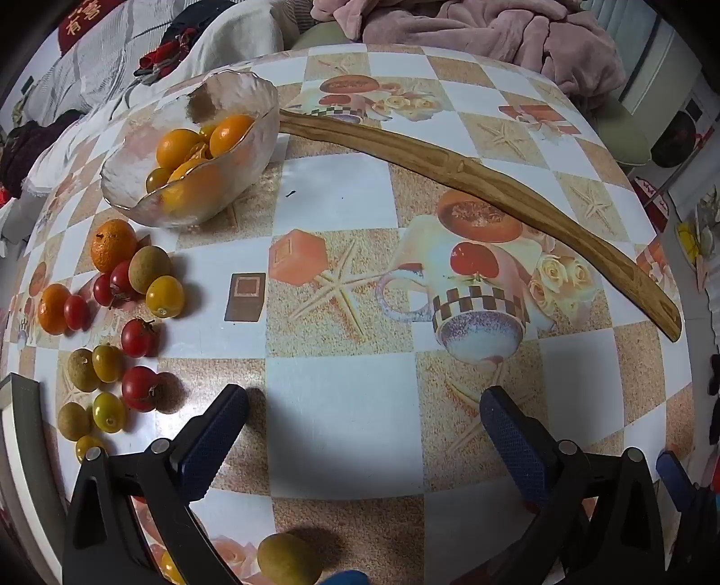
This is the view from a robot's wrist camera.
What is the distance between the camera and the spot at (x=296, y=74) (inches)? In this image, the depth of the spot at (x=296, y=74) is roughly 7.9 inches.
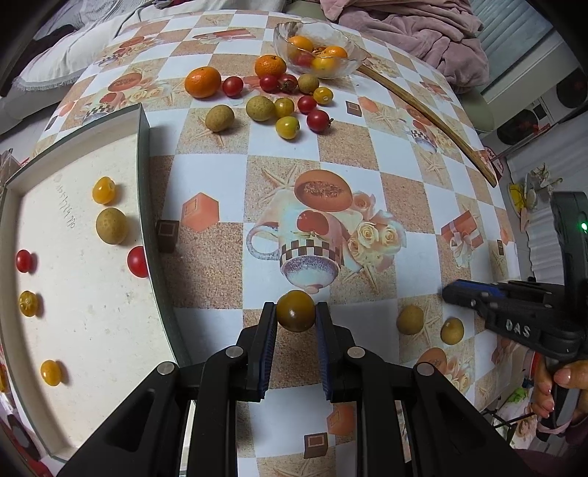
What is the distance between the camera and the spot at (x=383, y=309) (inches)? In this image, the depth of the spot at (x=383, y=309) is roughly 7.1 inches.
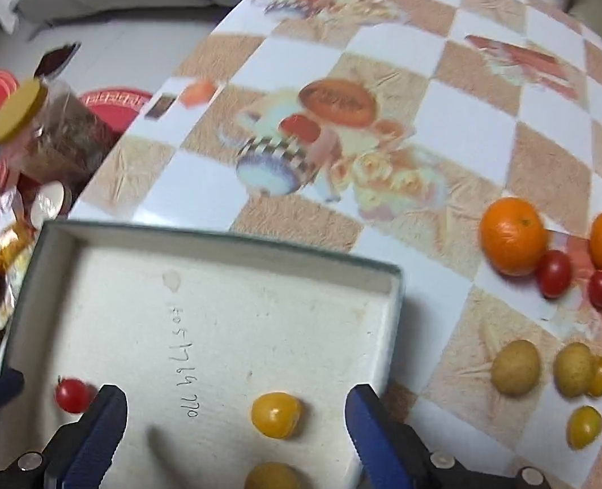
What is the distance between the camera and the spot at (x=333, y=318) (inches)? In this image, the depth of the spot at (x=333, y=318) is roughly 6.6 inches.
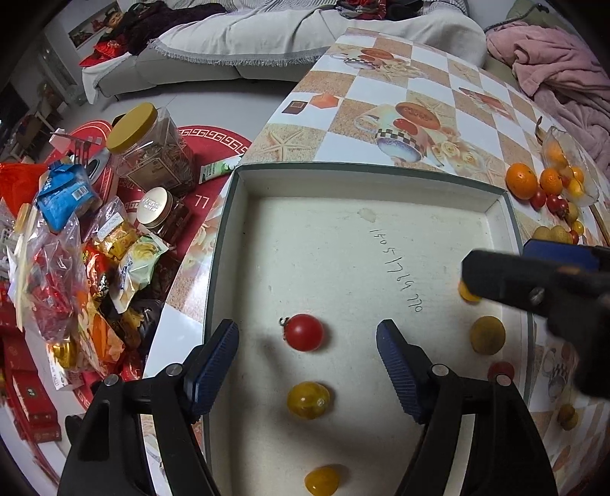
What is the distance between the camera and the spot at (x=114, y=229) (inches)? In this image, the depth of the spot at (x=114, y=229) is roughly 12.0 inches.
